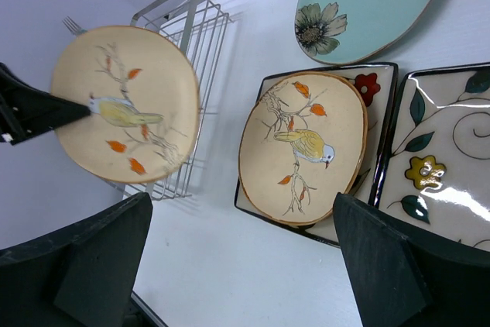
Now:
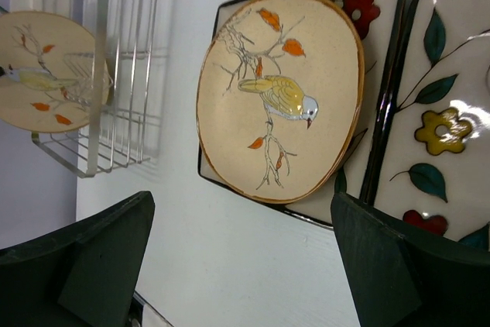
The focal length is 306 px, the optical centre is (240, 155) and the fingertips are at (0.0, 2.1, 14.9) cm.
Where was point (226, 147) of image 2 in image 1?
[260, 183]
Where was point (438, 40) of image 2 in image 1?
[419, 108]
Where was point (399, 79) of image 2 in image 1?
[393, 134]
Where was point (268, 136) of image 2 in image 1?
[294, 175]
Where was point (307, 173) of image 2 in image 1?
[324, 202]
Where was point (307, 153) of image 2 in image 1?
[324, 187]
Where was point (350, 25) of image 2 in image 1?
[358, 96]
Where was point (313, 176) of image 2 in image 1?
[328, 204]
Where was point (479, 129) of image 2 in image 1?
[451, 171]
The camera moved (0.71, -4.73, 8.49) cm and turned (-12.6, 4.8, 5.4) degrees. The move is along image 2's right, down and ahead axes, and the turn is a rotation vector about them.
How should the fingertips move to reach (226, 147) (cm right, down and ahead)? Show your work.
In image 1: (260, 183)
Lens distortion: small
Without the rotation = (260, 183) rotated by (12.6, -4.8, -5.4) degrees = (234, 115)
Disparity in y = 115 − 147 = -32 px
Pixels from centre = 115 − 155 = -40 px
Depth = (focal length × move down − pixels from centre × move ahead) ÷ disparity = (306 × (-4.73) − (-40) × 8.49) ÷ (-32) = (-1447.38 − (-339.6)) ÷ (-32) = -1107.78 ÷ (-32) = 34.6 cm
Right of the camera = (x − centre x) × depth ÷ focal length = (226 − 240) × 34.6 ÷ 306 = -1.6 cm
Down from the camera = (y − centre y) × depth ÷ focal length = (147 − 155) × 34.6 ÷ 306 = -0.9 cm
Offset = (right, down, depth) − fingertips = (-1.6, -0.9, 34.6) − (0.0, 2.1, 14.9) = (-1.6, -3.0, 19.7) cm
Between the fingers? no
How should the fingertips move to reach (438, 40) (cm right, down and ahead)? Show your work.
In image 1: (419, 108)
Lens distortion: small
Without the rotation = (419, 108) rotated by (12.6, -4.8, -5.4) degrees = (388, 23)
Disparity in x = 388 − 438 = -50 px
Pixels from centre = 388 − 240 = 148 px
Depth = (focal length × move right − pixels from centre × move ahead) ÷ disparity = (306 × 0.71 − 148 × 8.49) ÷ (-50) = (217.26 − 1256.52) ÷ (-50) = -1039.26 ÷ (-50) = 20.8 cm
Right of the camera ≈ 13.7 cm
Down from the camera ≈ -7.9 cm
Offset = (right, down, depth) − fingertips = (13.7, -7.9, 20.8) − (0.0, 2.1, 14.9) = (13.7, -10.0, 5.9) cm
Between the fingers? no
